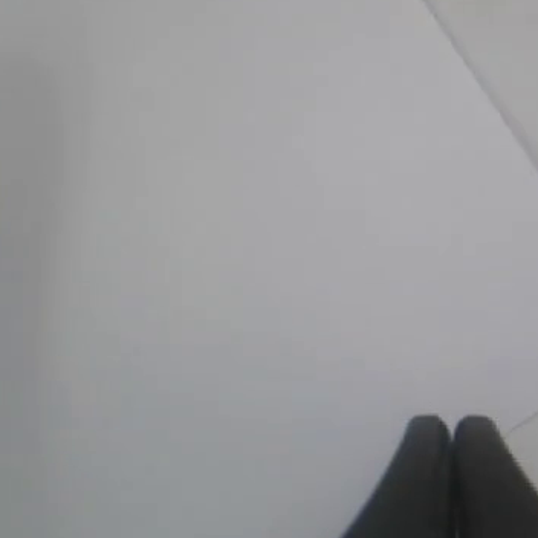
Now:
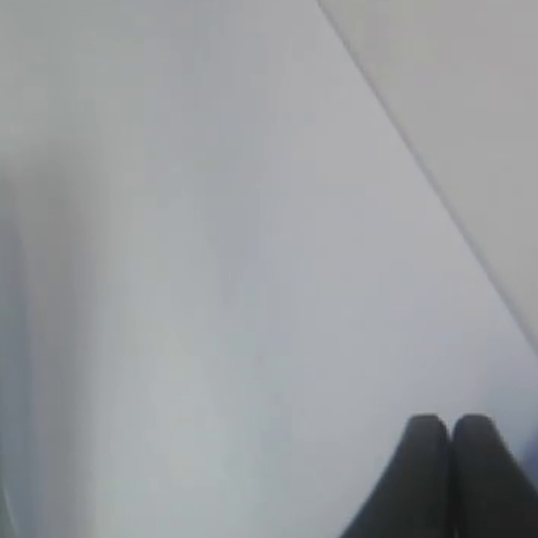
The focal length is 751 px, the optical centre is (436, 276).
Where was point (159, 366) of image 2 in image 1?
[182, 248]
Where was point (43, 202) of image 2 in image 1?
[48, 99]
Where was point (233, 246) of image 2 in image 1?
[280, 137]
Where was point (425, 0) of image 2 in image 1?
out of view
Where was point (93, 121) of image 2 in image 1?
[122, 24]
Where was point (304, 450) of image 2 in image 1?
[344, 309]
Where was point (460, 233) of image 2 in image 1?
[518, 120]
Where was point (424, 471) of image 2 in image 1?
on the gripper
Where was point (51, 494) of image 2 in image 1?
[29, 381]
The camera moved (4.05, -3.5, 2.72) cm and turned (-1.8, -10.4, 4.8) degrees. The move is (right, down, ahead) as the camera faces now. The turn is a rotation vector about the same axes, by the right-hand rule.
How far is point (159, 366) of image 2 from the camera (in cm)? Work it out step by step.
In image 1: (182, 248)
Lens distortion: small
With the camera's turn undone = (182, 248) rotated by (1.8, 10.4, -4.8) degrees = (324, 241)
Parallax in x = 324 − 159 = 165 px
Pixels from centre = 324 − 436 = -112 px
Depth = (focal length × move right − pixels from centre × move ahead) / parallax = (751 × 4.05 − (-112) × 2.72) / 165 = (3041.55 − (-304.64)) / 165 = 3346.19 / 165 = 20.3 cm
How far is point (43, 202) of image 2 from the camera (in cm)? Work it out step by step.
In image 1: (48, 99)
Lens distortion: small
With the camera's turn undone = (48, 99) rotated by (1.8, 10.4, -4.8) degrees = (192, 113)
Parallax in x = 192 − 43 = 149 px
Pixels from centre = 192 − 436 = -244 px
Depth = (focal length × move right − pixels from centre × move ahead) / parallax = (751 × 4.05 − (-244) × 2.72) / 149 = (3041.55 − (-663.68)) / 149 = 3705.23 / 149 = 24.9 cm
